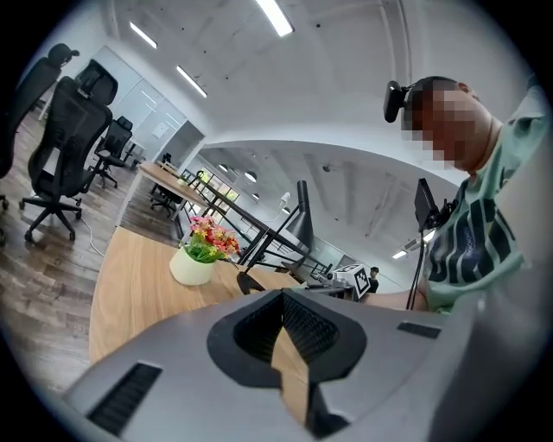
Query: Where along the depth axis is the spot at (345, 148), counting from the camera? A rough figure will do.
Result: It's roughly 119 centimetres from the lens.
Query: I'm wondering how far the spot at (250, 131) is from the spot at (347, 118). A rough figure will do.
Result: Roughly 206 centimetres in a straight line.
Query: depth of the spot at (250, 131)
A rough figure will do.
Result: Approximately 254 centimetres.
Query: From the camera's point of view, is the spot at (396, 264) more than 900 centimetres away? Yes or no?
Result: no
